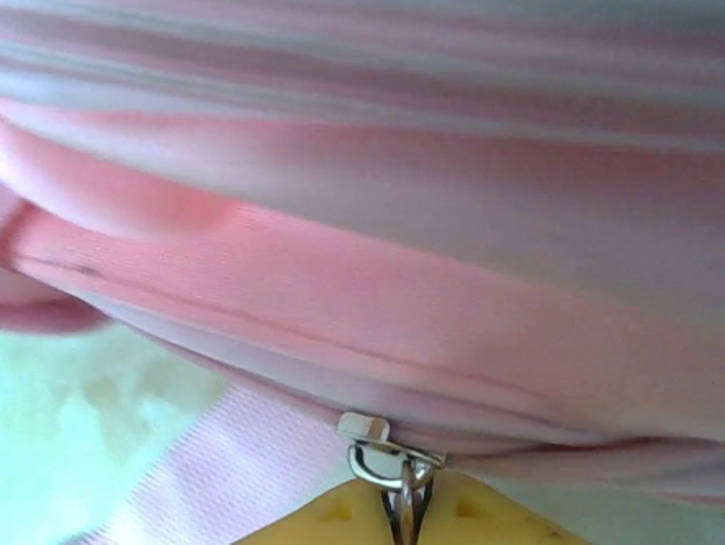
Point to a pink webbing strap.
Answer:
(192,504)

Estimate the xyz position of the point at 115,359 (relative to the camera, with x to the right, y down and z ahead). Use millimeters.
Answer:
(-55, 19, 146)

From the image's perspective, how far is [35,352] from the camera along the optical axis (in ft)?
0.516

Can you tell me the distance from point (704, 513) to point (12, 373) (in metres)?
0.151

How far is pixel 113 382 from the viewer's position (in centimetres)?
14.6

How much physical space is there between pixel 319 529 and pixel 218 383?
0.207ft

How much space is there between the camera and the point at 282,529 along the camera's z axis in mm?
76

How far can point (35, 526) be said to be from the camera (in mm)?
148

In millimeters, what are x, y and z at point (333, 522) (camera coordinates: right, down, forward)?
(-3, 30, 77)

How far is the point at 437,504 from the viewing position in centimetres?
8.1

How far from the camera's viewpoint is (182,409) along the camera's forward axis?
136 millimetres

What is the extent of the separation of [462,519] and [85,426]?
0.102 metres

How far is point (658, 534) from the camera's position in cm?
9.5

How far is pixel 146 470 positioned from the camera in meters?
0.137
